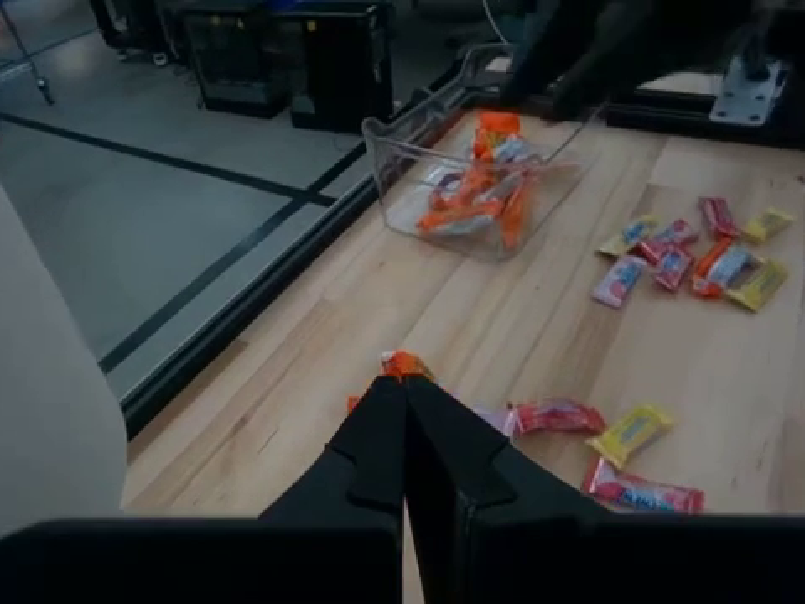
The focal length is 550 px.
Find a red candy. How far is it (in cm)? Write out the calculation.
Pixel: (557, 413)
Edges: (517, 416), (599, 414)
Span in pixels = sqrt((599 - 517)**2 + (416 - 414)**2) = 82 px
Actual span ~ 5.5 cm
Distance from the camera = focal length * actual span / span in pixels = 550 * 5.5 / 82 = 36.9 cm
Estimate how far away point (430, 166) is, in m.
0.633
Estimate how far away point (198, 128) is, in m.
2.872
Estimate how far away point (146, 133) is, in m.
2.924
